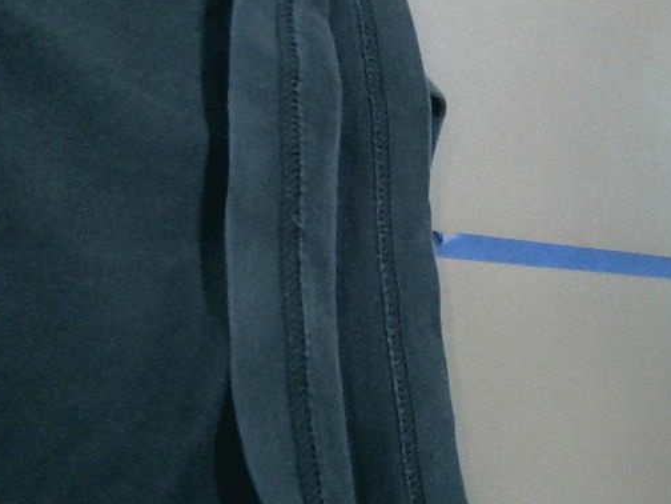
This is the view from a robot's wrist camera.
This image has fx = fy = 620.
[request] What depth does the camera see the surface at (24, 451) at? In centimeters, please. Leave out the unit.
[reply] 15.0
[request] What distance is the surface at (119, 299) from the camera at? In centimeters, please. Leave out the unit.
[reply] 16.4
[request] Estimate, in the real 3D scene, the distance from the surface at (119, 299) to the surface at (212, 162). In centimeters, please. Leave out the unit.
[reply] 4.7
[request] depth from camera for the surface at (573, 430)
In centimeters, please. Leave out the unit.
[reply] 22.6
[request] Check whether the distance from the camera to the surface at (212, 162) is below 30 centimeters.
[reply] Yes
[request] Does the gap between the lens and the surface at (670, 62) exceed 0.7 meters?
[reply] No
